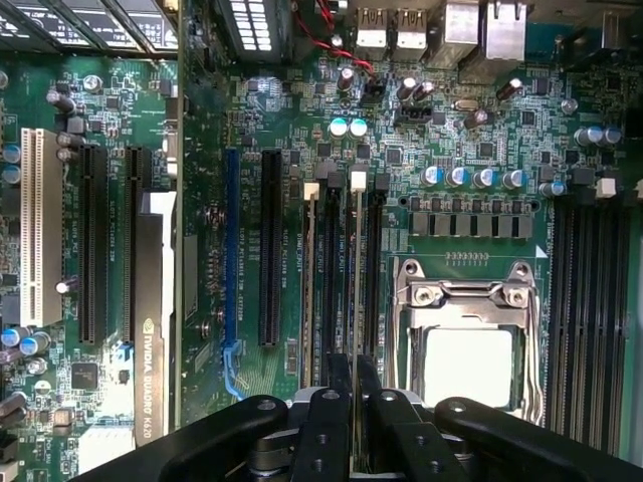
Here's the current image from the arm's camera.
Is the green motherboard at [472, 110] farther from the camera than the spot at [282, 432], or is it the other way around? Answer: The green motherboard at [472, 110]
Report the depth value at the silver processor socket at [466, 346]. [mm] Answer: 188 mm
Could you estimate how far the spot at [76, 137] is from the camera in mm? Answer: 178 mm
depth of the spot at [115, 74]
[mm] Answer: 182 mm
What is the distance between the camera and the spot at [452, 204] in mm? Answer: 192 mm
